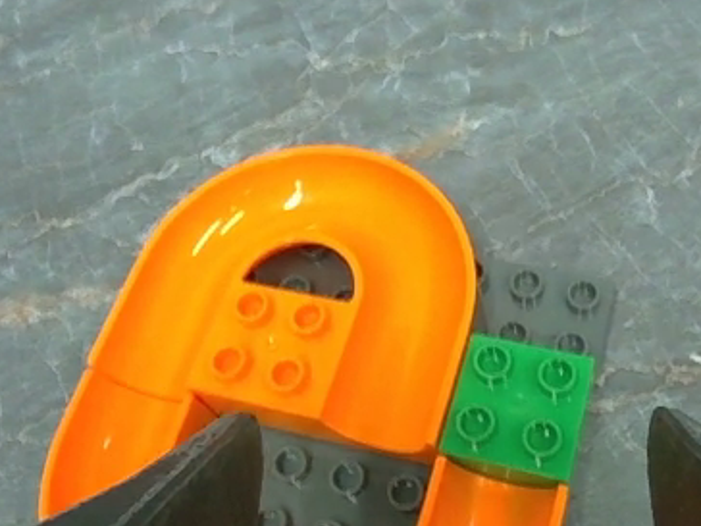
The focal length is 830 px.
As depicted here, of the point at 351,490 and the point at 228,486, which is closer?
the point at 228,486

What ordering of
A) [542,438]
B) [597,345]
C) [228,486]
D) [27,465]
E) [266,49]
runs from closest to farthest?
[228,486]
[542,438]
[597,345]
[27,465]
[266,49]

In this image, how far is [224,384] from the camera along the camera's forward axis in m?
0.21

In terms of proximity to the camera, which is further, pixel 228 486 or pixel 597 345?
pixel 597 345

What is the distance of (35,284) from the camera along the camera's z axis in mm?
279

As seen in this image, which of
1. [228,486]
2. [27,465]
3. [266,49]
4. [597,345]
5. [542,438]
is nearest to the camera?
[228,486]

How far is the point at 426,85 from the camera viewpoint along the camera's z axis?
284mm

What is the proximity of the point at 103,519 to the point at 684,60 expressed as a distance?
23.7 cm

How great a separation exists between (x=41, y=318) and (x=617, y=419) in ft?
0.58

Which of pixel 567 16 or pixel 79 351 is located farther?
pixel 567 16

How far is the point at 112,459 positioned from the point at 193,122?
5.11 inches

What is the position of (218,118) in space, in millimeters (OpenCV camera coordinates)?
(-44, -49, 297)

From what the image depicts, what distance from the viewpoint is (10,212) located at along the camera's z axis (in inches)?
11.64

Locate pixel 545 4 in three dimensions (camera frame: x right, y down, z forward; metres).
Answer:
(0.069, -0.090, 0.290)

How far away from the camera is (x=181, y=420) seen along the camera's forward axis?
21.2cm

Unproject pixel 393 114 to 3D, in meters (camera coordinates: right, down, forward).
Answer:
(0.015, -0.049, 0.281)

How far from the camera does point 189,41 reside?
31.8 cm

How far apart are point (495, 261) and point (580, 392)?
0.06 m

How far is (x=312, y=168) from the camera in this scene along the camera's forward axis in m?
0.24

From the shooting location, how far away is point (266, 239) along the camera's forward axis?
0.24m

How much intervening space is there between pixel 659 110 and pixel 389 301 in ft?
0.37

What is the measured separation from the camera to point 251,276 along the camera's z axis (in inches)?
9.32

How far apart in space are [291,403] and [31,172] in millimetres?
150
